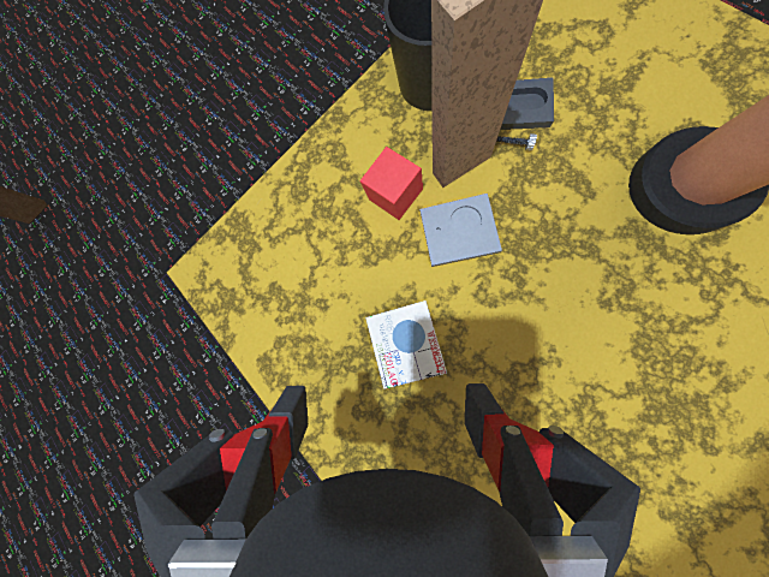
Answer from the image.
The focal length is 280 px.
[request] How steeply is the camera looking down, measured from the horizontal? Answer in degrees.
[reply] about 77 degrees
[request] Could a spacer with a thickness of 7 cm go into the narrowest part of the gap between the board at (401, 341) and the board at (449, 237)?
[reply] no
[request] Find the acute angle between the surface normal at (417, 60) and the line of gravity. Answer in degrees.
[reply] about 87 degrees
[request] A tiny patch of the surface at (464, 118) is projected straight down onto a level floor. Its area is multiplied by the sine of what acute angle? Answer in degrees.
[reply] about 0 degrees
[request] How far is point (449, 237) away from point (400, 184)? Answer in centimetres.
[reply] about 7 cm
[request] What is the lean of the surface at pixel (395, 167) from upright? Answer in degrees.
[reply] about 90 degrees
